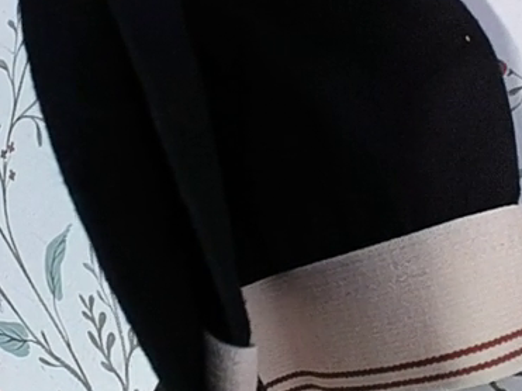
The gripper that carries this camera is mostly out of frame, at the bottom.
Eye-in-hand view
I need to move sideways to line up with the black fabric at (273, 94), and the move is 0.02 meters right.
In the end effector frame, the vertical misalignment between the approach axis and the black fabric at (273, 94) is 0.05 meters up.
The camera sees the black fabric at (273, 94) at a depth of 0.12 meters.
